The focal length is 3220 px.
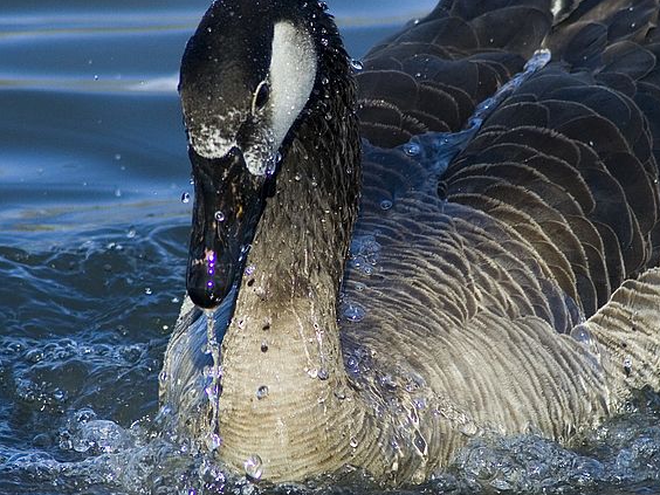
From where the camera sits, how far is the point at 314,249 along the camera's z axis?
46.5 ft

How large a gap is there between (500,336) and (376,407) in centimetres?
138

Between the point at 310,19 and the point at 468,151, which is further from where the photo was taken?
the point at 468,151

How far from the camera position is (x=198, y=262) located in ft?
41.4

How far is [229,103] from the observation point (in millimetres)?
12203

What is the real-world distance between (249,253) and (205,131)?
1.79 m

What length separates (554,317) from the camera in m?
16.2

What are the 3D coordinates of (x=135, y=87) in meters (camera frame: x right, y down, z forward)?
(-1.57, -1.29, 25.92)

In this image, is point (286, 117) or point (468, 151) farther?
point (468, 151)

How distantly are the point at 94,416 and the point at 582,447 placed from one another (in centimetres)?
247

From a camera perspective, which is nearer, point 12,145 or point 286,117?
point 286,117

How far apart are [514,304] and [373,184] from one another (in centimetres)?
143

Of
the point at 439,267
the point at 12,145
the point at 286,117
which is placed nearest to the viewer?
the point at 286,117

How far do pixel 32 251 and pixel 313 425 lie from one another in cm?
675

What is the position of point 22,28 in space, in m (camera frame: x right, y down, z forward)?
(-2.63, -1.88, 27.68)

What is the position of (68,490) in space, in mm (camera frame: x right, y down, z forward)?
(-1183, 1101, 14571)

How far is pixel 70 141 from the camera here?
2436 cm

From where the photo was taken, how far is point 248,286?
13960mm

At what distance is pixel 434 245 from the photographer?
1604cm

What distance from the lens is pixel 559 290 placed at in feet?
53.6

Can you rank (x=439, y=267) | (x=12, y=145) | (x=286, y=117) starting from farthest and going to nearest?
(x=12, y=145)
(x=439, y=267)
(x=286, y=117)

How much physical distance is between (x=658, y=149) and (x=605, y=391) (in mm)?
1790

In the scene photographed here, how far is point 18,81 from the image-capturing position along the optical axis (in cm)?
2572
